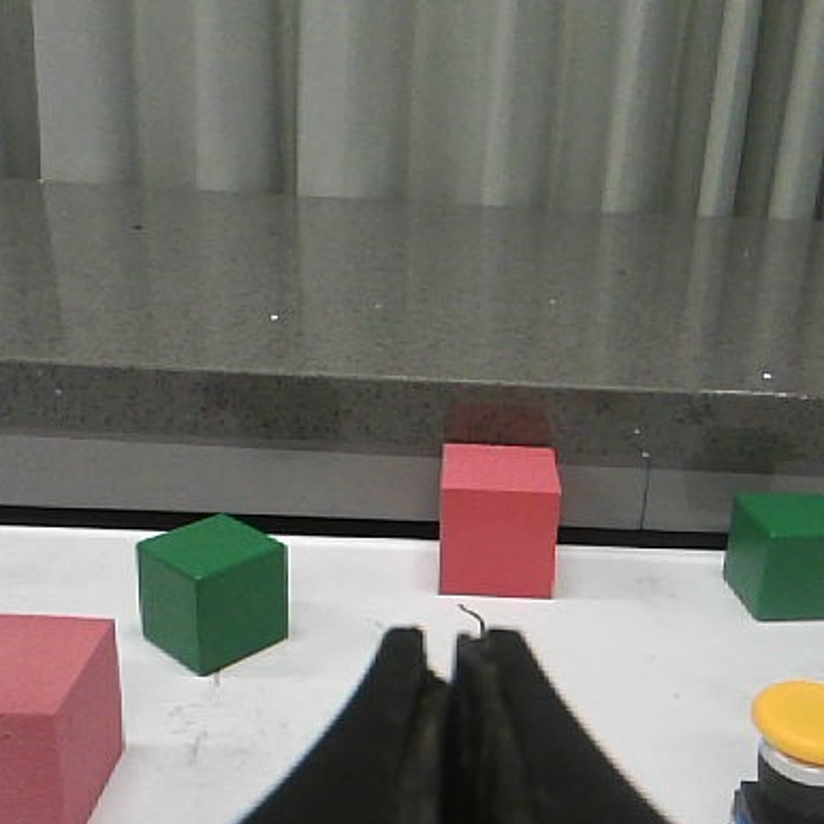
Prompt: Determine whether the green cube near x=214, y=575 is wider than 3 centimetres. Write 1 for yes and 0 for no.
Response: 1

Prompt: how far away is the green cube near x=214, y=575 from the camera in this shot
Response: About 44.7 centimetres.

Prompt: Please tell me the depth of the pink cube near x=1, y=724 as seen from the camera.
Response: About 33.6 centimetres.

Prompt: Can you measure the pink cube near x=1, y=724 to the green cube near x=214, y=575?
Response: About 12.3 centimetres.

